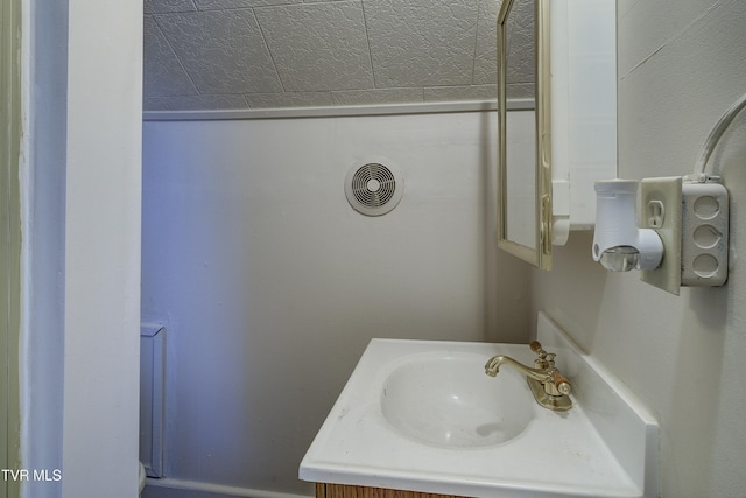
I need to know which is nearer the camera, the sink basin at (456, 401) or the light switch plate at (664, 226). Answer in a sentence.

In this photo, of the sink basin at (456, 401) and the light switch plate at (664, 226), the one closer to the camera is the light switch plate.

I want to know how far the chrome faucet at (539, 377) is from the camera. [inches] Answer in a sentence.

The distance between the lens and the chrome faucet at (539, 377) is 27.0 inches.

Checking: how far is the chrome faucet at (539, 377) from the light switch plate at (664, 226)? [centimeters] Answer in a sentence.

The chrome faucet at (539, 377) and the light switch plate at (664, 226) are 36.4 centimeters apart.

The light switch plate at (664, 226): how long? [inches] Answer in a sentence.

The longest measurement of the light switch plate at (664, 226) is around 4.9 inches.

